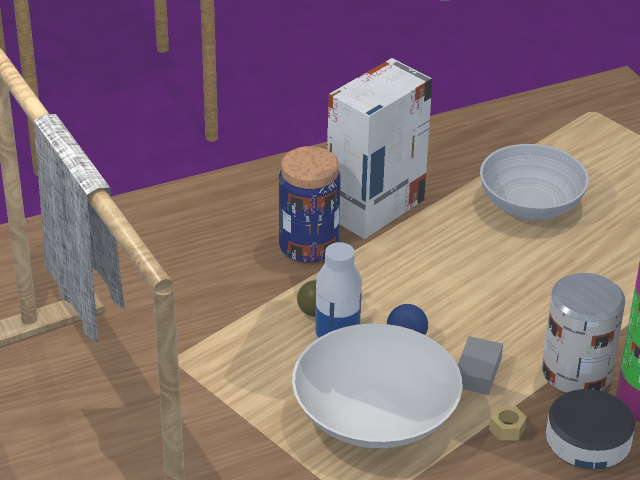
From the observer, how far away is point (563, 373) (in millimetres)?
1683

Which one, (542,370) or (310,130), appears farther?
(310,130)

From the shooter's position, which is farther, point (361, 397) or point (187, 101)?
point (187, 101)

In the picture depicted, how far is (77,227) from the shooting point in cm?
142.6

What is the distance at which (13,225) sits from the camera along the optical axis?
1.670 metres

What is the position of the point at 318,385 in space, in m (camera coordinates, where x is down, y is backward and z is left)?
(0.149, -1.682, 0.002)

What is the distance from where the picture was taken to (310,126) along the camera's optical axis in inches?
142.74

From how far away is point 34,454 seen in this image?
5.327 ft

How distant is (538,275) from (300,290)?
0.911 ft

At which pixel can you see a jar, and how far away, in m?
[308,203], 1.801 m

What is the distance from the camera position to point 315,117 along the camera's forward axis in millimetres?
3653

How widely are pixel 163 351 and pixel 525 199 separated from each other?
0.741 meters

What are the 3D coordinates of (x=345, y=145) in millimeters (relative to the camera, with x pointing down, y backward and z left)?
(-106, -1840, -29)

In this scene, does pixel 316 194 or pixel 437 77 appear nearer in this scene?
pixel 316 194

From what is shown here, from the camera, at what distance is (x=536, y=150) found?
1975 millimetres

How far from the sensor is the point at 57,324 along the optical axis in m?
1.765

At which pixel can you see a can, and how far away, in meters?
[582, 332], 1.641 meters

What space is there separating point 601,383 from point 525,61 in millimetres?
2234

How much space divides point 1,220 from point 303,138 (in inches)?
26.90
